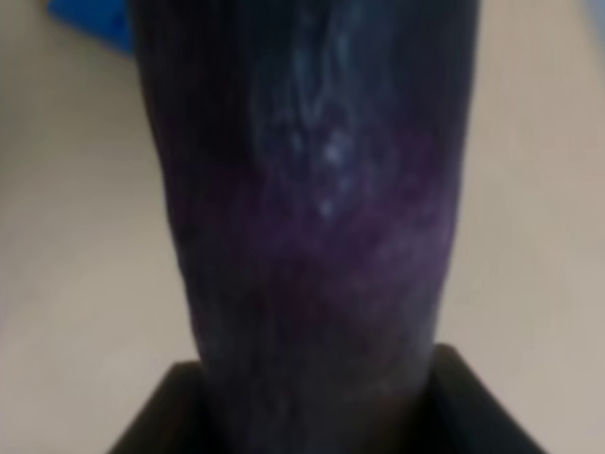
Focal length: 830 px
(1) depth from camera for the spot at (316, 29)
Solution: 2.7 inches
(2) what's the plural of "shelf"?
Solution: The plural of "shelf" is "shelves".
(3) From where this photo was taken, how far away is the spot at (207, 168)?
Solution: 3.1 inches
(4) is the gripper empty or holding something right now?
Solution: It looks like it's holding something, with a jaw on either side of it.
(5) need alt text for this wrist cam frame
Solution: Blurry close-up of a dark purple, eggplant-like object between black gripper jaws over a pale surface.
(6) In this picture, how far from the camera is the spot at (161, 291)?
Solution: 10.6 inches
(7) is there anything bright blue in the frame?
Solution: Yes, there's a bright blue patch at the top left.
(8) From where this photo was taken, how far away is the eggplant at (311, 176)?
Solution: 3.0 inches
